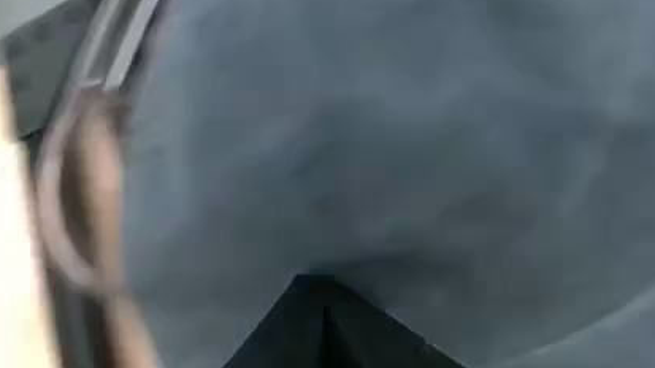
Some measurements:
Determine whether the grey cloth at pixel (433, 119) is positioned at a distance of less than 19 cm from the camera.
Yes.
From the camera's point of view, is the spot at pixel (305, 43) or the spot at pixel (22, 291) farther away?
Depth comparison of the spot at pixel (22, 291) and the spot at pixel (305, 43): the farther is the spot at pixel (22, 291).
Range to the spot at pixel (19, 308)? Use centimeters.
From the lens, the spot at pixel (19, 308) is about 25.8 cm away.
